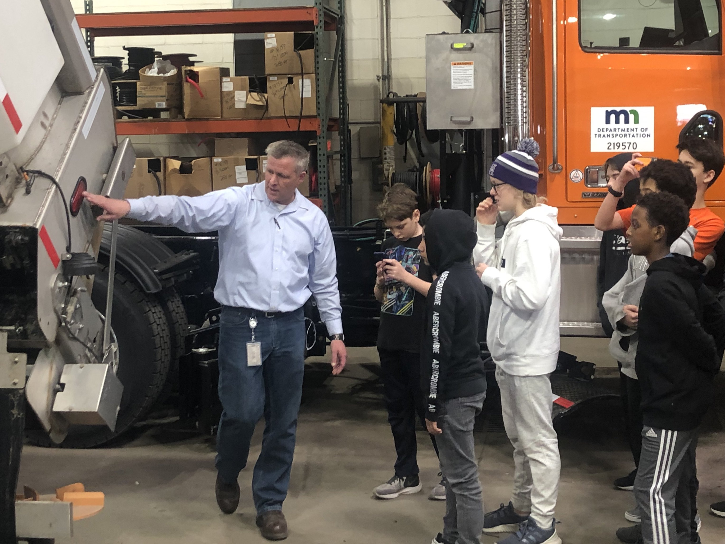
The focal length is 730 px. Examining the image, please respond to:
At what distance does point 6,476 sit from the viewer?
2.03 metres

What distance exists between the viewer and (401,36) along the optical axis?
730 cm

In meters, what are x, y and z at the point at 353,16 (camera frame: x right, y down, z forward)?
(-0.09, -2.55, 7.29)

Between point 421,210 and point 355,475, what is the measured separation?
76.7 inches

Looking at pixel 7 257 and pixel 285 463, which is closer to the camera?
pixel 7 257

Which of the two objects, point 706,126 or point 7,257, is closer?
point 7,257

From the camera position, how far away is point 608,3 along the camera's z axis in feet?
12.1

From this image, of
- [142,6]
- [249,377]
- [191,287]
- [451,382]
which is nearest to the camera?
[451,382]

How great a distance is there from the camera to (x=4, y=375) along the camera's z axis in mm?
2033

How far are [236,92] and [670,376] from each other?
3.34 metres

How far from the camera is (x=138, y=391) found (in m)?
3.82

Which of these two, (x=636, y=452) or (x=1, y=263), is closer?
(x=1, y=263)

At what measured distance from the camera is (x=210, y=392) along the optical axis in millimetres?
3982

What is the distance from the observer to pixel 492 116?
379 cm

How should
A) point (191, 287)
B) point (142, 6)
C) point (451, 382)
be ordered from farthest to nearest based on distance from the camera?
1. point (142, 6)
2. point (191, 287)
3. point (451, 382)

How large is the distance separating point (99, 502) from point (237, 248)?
1145mm

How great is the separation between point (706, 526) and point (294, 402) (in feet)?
5.91

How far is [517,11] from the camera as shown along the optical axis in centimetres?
369

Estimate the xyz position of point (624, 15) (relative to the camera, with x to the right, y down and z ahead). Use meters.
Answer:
(1.31, -1.28, 3.66)

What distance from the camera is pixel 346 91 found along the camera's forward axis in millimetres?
6827

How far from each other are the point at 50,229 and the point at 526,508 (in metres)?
2.10

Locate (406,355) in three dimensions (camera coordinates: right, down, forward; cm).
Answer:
(19, 37, 321)

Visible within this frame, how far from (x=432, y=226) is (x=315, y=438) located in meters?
2.01
